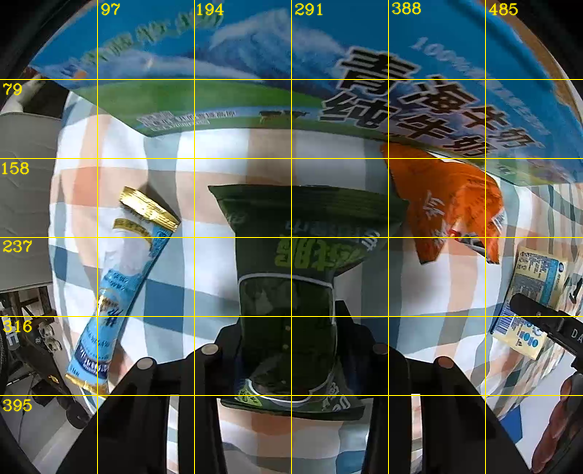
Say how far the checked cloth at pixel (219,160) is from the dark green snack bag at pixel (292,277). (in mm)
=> 77
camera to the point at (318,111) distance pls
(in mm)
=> 91
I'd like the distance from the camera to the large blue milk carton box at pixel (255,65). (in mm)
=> 57
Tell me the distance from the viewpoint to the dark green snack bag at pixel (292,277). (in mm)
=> 80
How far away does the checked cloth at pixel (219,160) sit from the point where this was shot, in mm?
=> 111
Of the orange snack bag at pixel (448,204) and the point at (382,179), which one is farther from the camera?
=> point at (382,179)
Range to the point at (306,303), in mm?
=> 79
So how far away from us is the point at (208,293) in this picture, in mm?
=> 117
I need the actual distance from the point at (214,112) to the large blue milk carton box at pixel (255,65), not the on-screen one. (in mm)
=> 44
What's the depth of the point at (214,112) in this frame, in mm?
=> 92
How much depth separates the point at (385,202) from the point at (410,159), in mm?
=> 29
